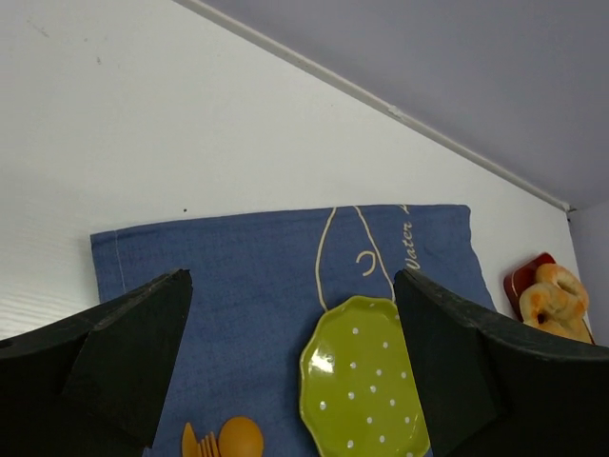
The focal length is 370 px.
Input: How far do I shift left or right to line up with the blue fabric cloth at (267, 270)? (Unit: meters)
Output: 0.036 to the left
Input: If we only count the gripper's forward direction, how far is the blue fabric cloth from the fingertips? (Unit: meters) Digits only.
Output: 0.142
